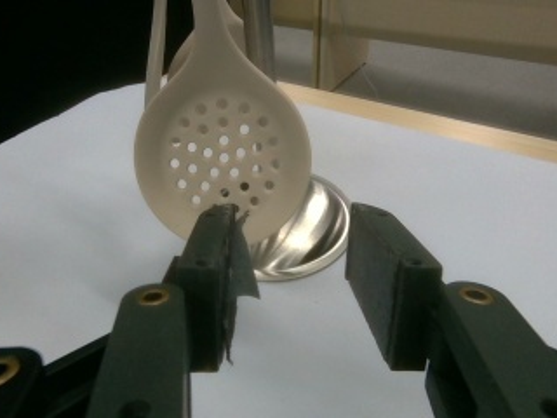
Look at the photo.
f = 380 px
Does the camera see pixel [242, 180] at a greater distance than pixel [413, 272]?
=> Yes
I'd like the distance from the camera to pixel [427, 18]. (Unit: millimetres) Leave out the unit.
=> 1394
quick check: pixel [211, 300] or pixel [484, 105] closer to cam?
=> pixel [211, 300]
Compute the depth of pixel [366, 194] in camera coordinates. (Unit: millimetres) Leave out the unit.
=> 369
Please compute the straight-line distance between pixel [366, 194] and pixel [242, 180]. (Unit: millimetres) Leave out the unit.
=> 192
